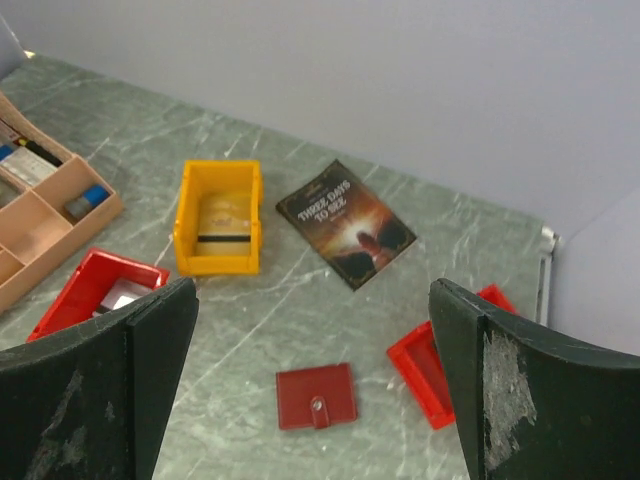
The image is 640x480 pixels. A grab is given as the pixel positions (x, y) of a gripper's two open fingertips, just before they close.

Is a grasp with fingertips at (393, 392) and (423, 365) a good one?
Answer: Yes

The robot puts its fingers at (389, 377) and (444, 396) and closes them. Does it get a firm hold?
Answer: Yes

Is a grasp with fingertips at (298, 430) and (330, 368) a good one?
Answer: No

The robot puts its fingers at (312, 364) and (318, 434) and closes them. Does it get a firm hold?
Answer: Yes

